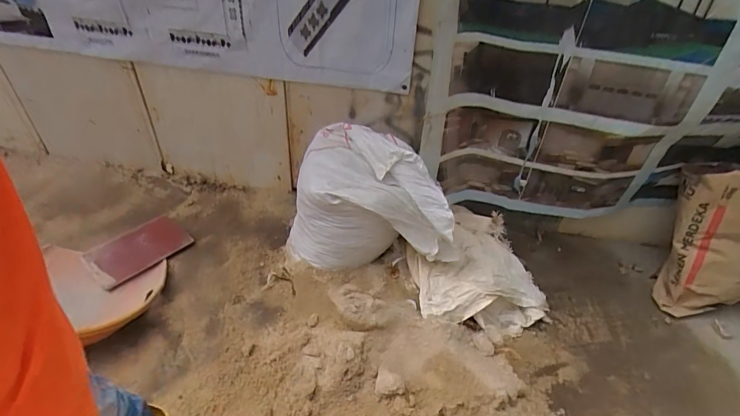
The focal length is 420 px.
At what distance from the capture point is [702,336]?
1.306 metres

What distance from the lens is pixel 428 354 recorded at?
3.661ft

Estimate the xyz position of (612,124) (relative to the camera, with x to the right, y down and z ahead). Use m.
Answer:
(0.663, -0.228, 1.158)

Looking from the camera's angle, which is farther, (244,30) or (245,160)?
(245,160)

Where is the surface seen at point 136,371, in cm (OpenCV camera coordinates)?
(-60.7, 42.6, 110.1)

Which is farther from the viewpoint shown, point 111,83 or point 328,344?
point 111,83

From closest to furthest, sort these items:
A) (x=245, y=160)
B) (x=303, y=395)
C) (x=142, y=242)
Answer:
1. (x=303, y=395)
2. (x=142, y=242)
3. (x=245, y=160)

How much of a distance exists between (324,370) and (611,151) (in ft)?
3.278

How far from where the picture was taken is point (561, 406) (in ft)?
3.669

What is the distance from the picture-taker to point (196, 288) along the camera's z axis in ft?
4.233

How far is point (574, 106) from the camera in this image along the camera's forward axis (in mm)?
1147

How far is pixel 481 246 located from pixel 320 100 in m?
0.679

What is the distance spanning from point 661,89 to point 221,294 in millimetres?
1334

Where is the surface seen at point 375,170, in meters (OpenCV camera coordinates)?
(0.013, -0.100, 1.118)

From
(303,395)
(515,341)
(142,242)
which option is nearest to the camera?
(303,395)

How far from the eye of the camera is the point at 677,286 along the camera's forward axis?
131.9 cm

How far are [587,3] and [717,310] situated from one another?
43.39 inches

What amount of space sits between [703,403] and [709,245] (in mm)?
441

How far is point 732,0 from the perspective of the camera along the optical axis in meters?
0.953

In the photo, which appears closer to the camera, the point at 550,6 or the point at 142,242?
the point at 550,6

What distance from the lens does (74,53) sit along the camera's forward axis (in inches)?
52.61

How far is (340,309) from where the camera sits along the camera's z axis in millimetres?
1144

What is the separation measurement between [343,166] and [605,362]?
0.933m
